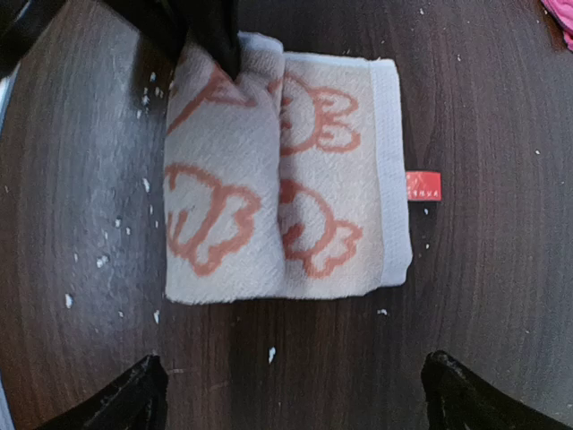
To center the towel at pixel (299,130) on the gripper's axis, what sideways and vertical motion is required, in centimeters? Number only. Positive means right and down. [0.2, -6.5]
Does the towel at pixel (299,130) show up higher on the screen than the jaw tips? Yes
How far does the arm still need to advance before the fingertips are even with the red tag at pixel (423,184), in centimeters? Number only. 8.8
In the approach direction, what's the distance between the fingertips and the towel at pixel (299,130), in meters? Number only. 0.089
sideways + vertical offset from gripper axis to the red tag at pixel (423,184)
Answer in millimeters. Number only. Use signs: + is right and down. [71, -39]
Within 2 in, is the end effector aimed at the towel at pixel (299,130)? No
